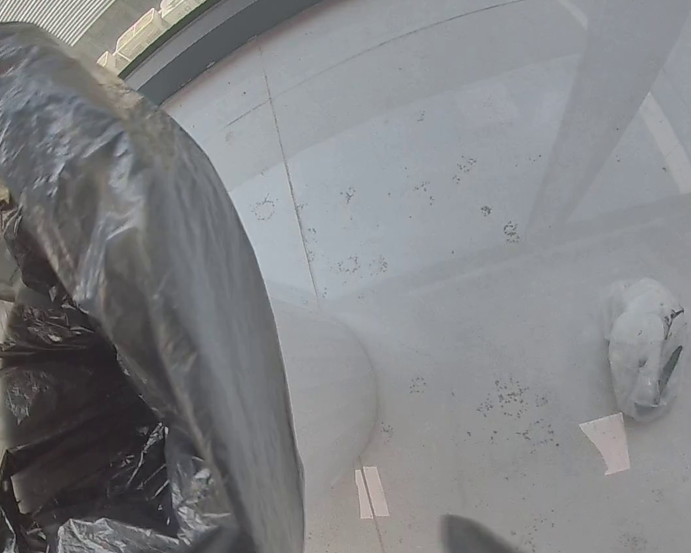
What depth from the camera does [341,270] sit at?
13.67 inches

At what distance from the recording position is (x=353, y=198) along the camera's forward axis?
0.36 meters

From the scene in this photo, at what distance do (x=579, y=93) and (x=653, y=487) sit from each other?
0.38 meters

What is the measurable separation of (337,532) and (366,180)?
1.217ft

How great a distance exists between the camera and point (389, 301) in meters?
0.32

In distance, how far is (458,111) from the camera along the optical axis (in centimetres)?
33.6

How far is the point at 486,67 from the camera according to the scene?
335mm

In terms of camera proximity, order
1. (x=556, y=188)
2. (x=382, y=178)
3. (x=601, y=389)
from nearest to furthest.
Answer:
(x=601, y=389), (x=556, y=188), (x=382, y=178)

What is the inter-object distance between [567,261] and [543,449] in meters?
0.17

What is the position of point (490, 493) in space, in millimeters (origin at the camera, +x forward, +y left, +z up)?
(252, -134, -190)

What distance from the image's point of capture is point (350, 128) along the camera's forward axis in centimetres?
37.7

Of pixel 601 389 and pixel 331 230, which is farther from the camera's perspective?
pixel 331 230

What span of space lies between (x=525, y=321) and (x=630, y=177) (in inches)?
6.89

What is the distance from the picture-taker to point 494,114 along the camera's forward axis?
0.32m

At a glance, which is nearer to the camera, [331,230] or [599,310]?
[599,310]

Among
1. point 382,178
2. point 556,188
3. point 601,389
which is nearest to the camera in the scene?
point 601,389

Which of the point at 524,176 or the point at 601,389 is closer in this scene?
the point at 601,389

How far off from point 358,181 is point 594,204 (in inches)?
9.04

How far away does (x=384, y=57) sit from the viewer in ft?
1.25

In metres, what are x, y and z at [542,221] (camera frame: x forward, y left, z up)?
(0.287, -0.176, 0.055)

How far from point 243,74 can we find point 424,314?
0.42m

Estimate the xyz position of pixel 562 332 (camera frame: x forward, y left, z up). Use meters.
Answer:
(0.262, -0.188, -0.041)

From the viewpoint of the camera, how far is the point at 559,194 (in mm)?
286
